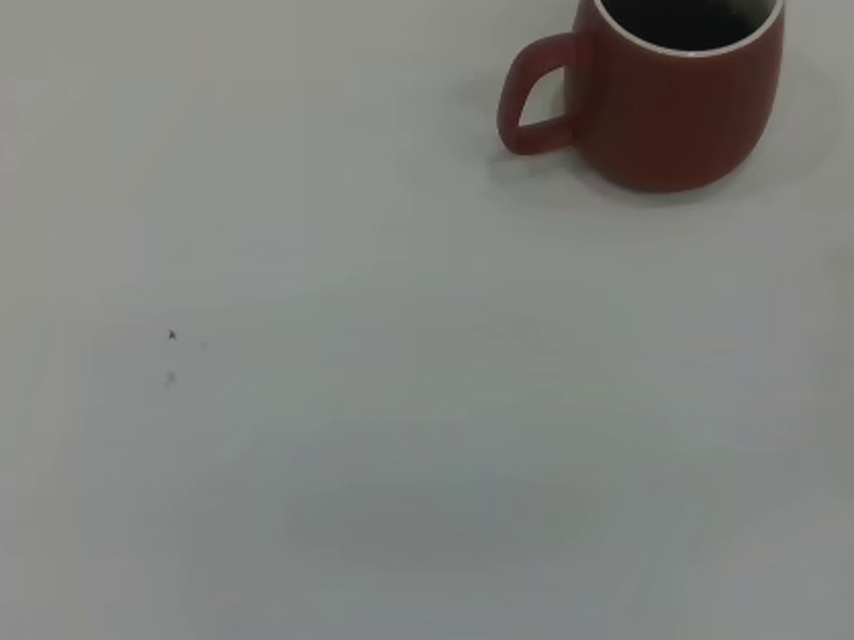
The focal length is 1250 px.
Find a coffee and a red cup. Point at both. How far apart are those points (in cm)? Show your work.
Coffee: pixel (671, 15), depth ≈ 53.9 cm
Red cup: pixel (658, 117), depth ≈ 52.5 cm
Difference in the image plane ≈ 4.8 cm
Depth difference = 53.9 − 52.5 = 1.4 cm
Straight-line distance = √(difference in the image plane² + depth difference²) = √(4.8² + 1.4²) = 5.0 cm
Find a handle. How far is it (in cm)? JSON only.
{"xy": [544, 56], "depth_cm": 51.9}
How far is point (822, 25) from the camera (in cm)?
61.4
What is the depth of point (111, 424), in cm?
52.9
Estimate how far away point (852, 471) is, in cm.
50.8
